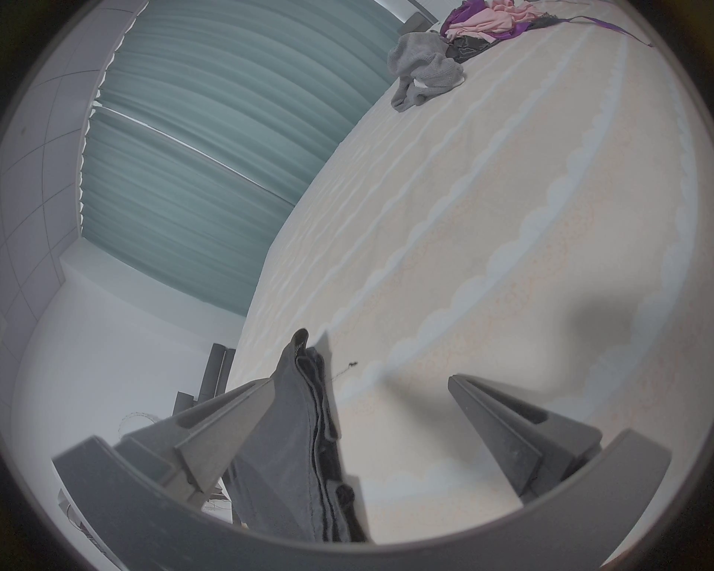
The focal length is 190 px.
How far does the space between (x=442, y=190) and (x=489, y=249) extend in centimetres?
8.0

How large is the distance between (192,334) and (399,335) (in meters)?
2.462

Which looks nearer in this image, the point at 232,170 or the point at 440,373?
the point at 440,373

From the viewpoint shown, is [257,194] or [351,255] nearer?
[351,255]

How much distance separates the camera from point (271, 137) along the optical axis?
111.6 centimetres

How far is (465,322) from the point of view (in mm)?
97

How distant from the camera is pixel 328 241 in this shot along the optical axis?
321 millimetres

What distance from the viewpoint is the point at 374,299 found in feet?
0.541

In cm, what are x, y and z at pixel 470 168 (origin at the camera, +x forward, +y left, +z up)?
(13.2, -9.6, 9.8)

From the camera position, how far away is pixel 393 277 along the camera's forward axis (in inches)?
6.22

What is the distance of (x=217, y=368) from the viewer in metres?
1.703

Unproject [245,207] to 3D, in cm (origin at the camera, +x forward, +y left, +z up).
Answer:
(142.1, 93.9, 66.3)

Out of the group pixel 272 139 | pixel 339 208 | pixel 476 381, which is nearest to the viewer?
pixel 476 381

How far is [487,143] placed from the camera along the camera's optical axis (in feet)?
0.408

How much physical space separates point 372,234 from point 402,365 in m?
0.147

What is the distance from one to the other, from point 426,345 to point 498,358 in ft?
0.140

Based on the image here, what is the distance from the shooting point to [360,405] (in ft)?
0.417

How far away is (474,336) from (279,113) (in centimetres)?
166.0

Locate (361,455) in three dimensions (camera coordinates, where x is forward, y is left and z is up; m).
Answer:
(0.105, -0.003, -0.115)

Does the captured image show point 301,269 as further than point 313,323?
Yes

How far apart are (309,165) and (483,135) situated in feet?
4.905

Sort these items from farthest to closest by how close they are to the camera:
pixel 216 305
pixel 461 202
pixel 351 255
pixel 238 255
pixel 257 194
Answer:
pixel 216 305 > pixel 238 255 > pixel 257 194 > pixel 351 255 > pixel 461 202

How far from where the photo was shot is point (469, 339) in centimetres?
9.1
